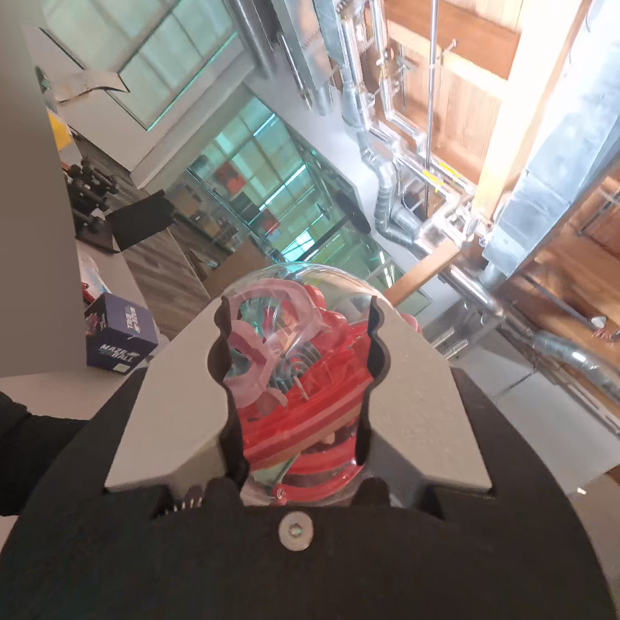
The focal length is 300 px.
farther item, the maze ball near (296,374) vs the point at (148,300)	The point at (148,300).
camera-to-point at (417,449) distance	0.07 meters.
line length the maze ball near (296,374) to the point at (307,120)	4.90 meters.
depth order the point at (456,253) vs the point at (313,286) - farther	The point at (456,253).
